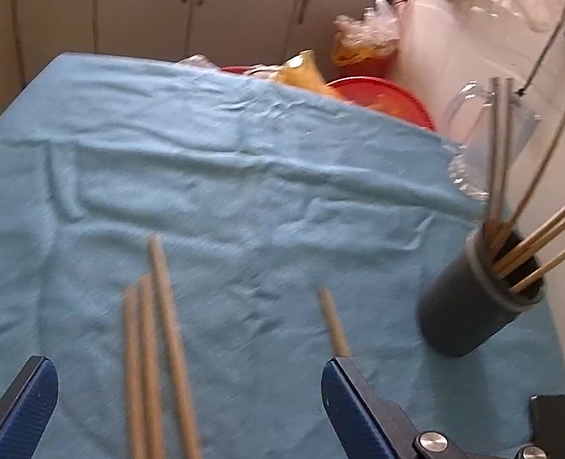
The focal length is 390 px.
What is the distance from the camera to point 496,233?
0.947ft

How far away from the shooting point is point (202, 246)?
31.7cm

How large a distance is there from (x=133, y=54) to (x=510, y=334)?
1.508m

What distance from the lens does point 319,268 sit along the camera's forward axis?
341 millimetres

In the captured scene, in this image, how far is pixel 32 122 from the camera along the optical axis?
35.9cm

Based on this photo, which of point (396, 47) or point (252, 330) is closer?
point (252, 330)

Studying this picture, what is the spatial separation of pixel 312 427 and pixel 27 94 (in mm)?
478

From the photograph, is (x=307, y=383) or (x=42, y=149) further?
(x=42, y=149)

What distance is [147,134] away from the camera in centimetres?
39.5

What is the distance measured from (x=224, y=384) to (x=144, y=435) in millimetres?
65

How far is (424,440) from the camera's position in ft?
0.254

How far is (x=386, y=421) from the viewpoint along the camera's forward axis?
8.5cm

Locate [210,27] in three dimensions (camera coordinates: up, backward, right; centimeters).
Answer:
(75.8, -130.7, -23.1)

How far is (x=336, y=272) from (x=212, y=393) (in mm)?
155

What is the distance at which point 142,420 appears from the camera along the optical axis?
21.0 cm

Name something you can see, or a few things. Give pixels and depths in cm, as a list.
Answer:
- dark holder [470, 310]: 28.4 cm
- blue cloth [194, 176]: 37.0 cm

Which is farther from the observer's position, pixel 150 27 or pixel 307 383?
pixel 150 27

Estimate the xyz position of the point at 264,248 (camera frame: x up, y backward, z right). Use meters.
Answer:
(-0.016, -0.335, -0.015)
